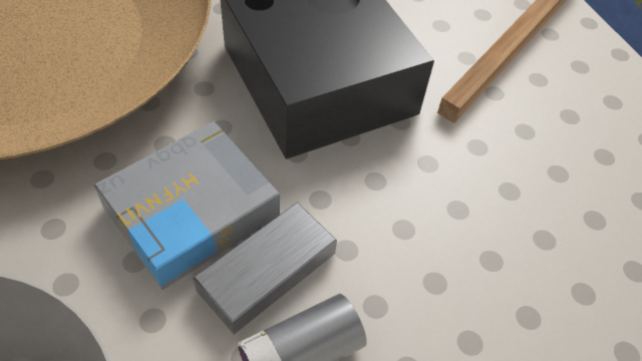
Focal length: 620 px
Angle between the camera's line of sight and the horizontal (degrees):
54
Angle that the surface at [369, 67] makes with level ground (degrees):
0
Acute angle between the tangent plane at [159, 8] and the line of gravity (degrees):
66
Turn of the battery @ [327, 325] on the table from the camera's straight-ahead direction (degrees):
57
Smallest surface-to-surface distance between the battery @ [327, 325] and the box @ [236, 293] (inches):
0.4
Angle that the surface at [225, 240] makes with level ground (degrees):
90
